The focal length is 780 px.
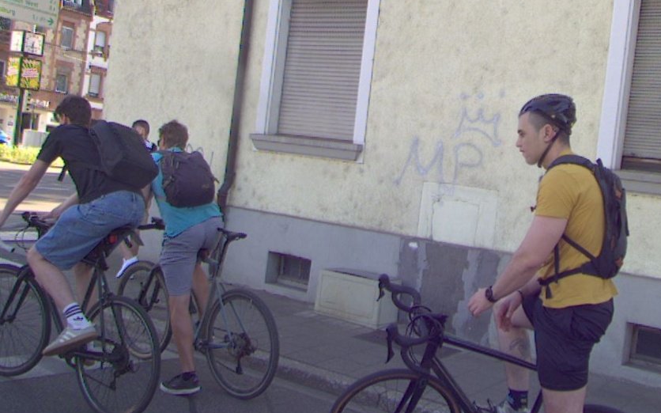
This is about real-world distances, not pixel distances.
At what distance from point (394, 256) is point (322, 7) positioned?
2.88 metres

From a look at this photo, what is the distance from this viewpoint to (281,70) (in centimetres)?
900

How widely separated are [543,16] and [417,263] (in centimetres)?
257

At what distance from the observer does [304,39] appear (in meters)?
8.88

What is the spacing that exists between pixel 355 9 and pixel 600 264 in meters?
5.85

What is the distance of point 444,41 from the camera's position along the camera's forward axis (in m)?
7.57

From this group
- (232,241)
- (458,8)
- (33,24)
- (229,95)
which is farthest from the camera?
(33,24)

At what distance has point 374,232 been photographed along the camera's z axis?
8.00 meters

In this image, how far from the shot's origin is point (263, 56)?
9.03m

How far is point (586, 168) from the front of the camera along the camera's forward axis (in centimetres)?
320

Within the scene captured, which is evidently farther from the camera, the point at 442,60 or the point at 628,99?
the point at 442,60

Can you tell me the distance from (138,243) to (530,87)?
4022mm

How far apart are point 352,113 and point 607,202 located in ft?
17.8

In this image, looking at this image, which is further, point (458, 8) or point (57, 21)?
point (57, 21)

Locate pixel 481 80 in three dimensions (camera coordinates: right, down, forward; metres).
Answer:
(1.46, -1.16, 7.34)

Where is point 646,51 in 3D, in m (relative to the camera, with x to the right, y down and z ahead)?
(2.77, -1.30, 6.56)

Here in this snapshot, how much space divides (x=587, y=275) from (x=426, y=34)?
490 centimetres

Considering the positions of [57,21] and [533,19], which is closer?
[533,19]

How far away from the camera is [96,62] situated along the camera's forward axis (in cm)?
6938

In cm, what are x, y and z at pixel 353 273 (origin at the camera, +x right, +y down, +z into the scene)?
(25, 65, 788)

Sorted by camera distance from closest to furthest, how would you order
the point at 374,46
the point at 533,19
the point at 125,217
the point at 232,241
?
the point at 125,217, the point at 232,241, the point at 533,19, the point at 374,46

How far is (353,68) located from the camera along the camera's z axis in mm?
8447

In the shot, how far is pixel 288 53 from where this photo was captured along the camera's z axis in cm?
898
